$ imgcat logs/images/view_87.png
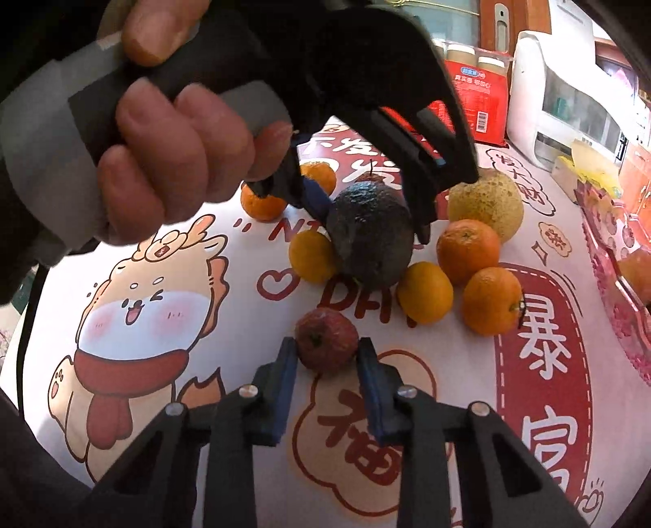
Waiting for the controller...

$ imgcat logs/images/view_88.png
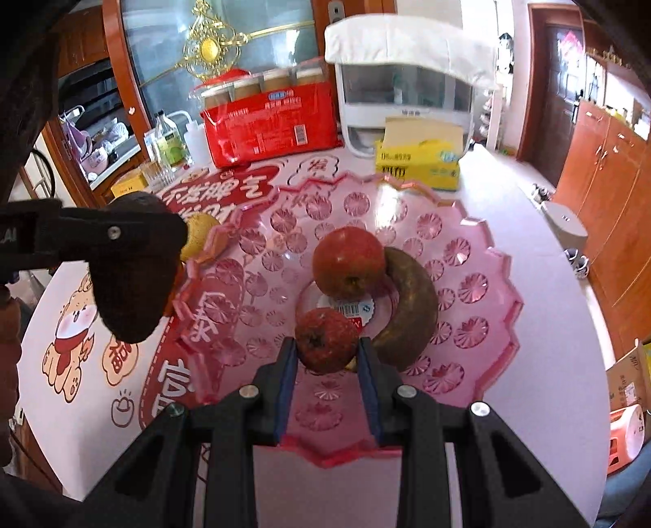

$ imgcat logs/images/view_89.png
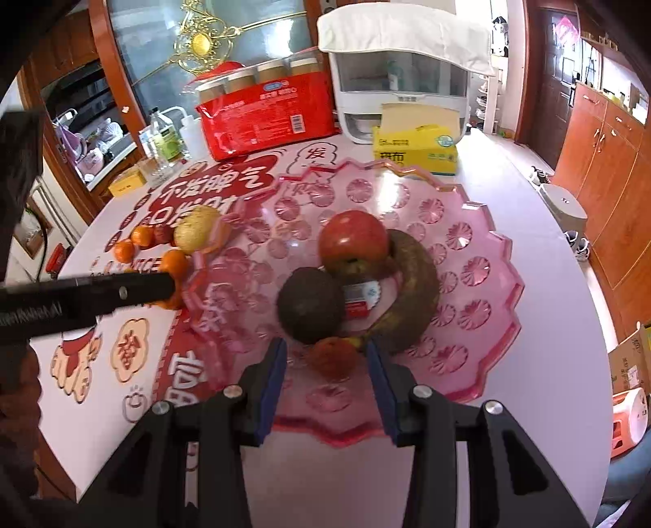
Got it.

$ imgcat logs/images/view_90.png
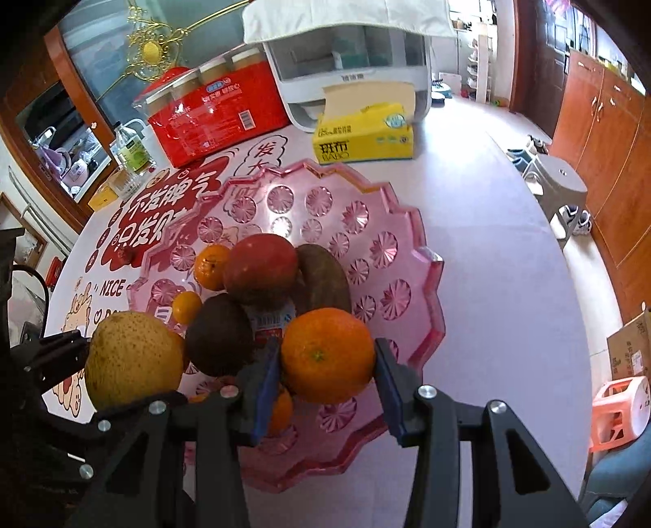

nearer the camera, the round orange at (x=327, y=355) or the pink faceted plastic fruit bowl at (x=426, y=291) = the round orange
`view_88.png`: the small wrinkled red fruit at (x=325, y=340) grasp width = 3.0 centimeters
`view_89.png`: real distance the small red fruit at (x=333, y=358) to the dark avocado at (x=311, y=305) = 4.2 centimeters
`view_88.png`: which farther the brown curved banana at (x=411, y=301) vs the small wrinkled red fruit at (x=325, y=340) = the brown curved banana
